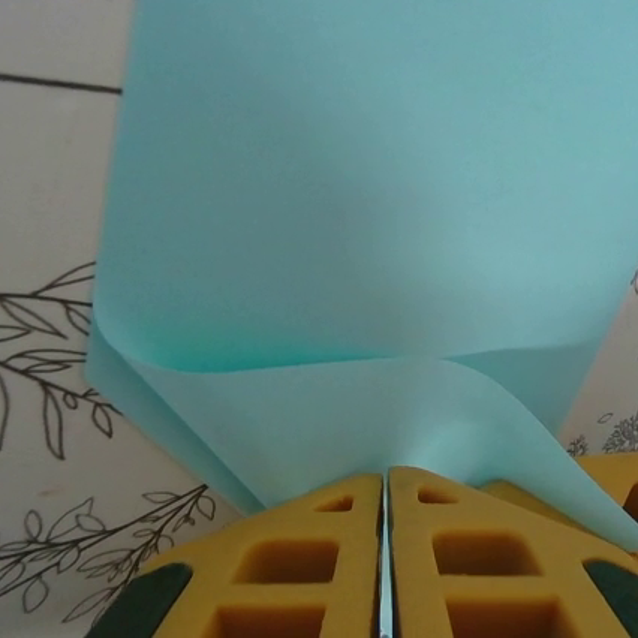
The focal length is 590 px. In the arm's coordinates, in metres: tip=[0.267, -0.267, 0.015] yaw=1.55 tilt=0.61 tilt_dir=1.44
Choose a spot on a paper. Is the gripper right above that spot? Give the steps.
Paper: at (408, 137)
Where the gripper would land: (365, 475)
Gap right in the picture ≈ 0.008 m
Gap up in the picture ≈ 0.055 m
Picture right, in the arm's axes = (cos(yaw), sin(yaw)) = (cos(1.55), sin(1.55)) = (0.021, 1.000)
Picture up, in the arm's axes = (-sin(yaw), cos(yaw)) = (-1.000, 0.021)
Move = gap right · picture right + gap up · picture up = 0.008 · (0.021, 1.000) + 0.055 · (-1.000, 0.021) = (-0.055, 0.009) m
Goal = tip + move = (0.267, -0.267) + (-0.055, 0.009) = (0.212, -0.258) m
Distance to move = √((-0.055)² + 0.009²) = 0.056 m
Lined up (within 0.02 m)? 0.056 ≥ 0.02, so no
